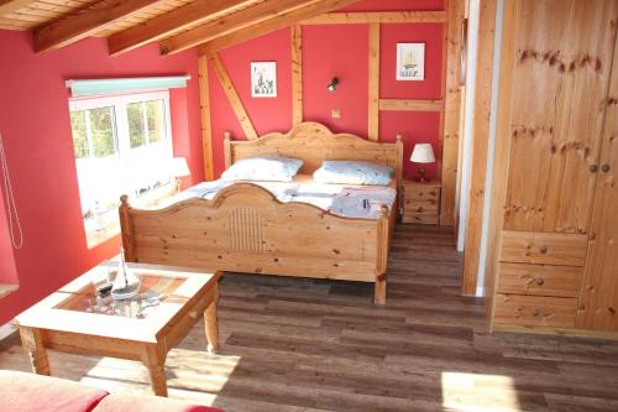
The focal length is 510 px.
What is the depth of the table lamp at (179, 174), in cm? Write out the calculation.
Edge pixels: (172, 157), (181, 190)
Actual size ≈ 35.0 cm
Size in pixels = √((181 - 172)² + (190 - 157)²) = 34 px
Depth = focal length · actual size / size in pixels = 510 · 35.0 / 34 = 525.0 cm
